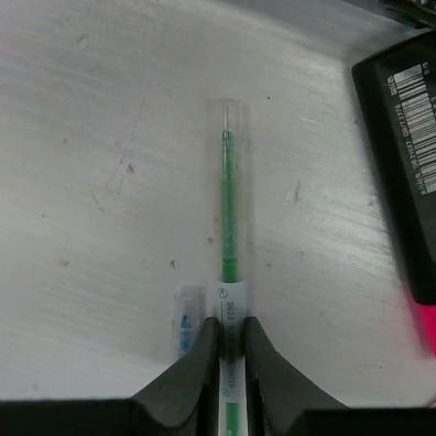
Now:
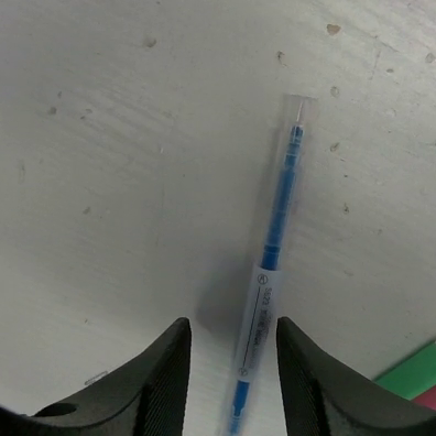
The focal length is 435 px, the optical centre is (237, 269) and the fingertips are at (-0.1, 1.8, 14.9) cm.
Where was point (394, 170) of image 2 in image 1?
[290, 336]
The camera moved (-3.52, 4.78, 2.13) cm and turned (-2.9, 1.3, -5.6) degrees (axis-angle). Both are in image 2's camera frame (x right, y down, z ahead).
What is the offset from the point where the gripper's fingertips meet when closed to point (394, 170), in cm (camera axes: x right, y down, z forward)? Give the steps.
In image 1: (290, 336)
Lens distortion: small
Without the rotation = (290, 336) rotated by (2.9, -1.3, 5.6) degrees = (274, 318)
Disparity in y = 318 - 170 = 148 px
Pixels from centre = 318 - 269 = 49 px
Depth = (focal length * move down - pixels from centre * move ahead) / disparity = (435 * 4.78 - 49 * 2.13) / 148 = (2079.3 - 104.37) / 148 = 1974.93 / 148 = 13.3 cm
Right of the camera = (x - centre x) * depth / focal length = (394 - 237) * 13.3 / 435 = 4.8 cm
Down from the camera = (y - centre y) * depth / focal length = (170 - 269) * 13.3 / 435 = -3.0 cm
Offset = (right, down, depth) - fingertips = (4.8, -3.0, 13.3) - (-0.1, 1.8, 14.9) = (4.9, -4.8, -1.6) cm
Is that point where the fingertips would close? no
